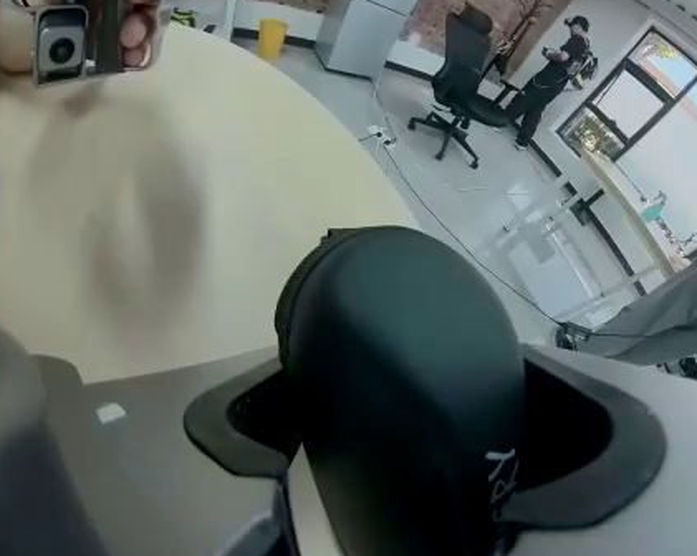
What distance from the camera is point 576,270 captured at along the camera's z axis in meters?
1.66

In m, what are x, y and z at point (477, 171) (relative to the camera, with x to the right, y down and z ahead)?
(1.103, -0.909, 1.827)

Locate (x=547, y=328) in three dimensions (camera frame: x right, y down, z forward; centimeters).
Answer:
(120.1, 37.9, 127.1)

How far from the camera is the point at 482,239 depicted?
4.781 ft

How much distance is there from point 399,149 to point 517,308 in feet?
4.37

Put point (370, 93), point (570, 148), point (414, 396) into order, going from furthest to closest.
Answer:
point (570, 148) → point (370, 93) → point (414, 396)

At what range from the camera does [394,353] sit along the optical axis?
8.5cm

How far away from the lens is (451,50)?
48.82 inches

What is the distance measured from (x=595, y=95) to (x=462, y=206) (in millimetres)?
3222

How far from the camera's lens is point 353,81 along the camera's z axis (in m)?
1.84

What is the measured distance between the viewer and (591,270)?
1.74 metres

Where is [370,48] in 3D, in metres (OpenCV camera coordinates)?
(0.078, -1.929, 1.589)

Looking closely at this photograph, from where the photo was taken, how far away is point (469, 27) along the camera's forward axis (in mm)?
1157

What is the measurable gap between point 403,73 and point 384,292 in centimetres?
341.0

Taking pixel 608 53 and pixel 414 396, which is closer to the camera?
pixel 414 396

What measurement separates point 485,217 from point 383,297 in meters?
1.82

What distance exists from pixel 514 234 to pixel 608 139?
272.6 centimetres

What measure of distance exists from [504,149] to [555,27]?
94.90 inches

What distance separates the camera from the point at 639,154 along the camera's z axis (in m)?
1.57

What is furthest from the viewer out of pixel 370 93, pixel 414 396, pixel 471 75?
pixel 370 93

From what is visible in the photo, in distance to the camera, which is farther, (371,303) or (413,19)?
(413,19)

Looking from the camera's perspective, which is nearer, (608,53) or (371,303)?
(371,303)

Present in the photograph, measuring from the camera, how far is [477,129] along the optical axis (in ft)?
7.51
